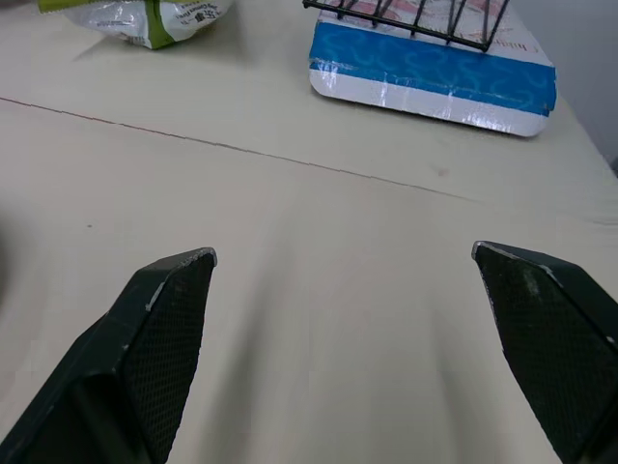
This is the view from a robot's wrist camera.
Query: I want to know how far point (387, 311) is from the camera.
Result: approximately 6.6 inches
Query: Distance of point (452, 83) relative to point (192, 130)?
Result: approximately 7.7 inches
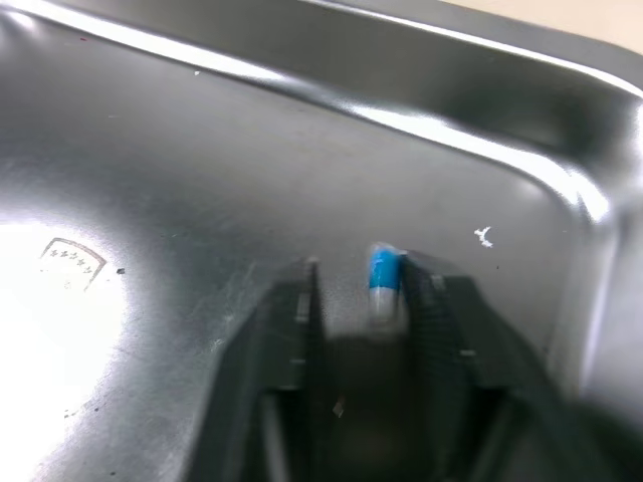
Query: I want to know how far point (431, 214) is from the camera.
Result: approximately 4.4 inches
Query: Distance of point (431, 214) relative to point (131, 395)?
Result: approximately 3.7 inches
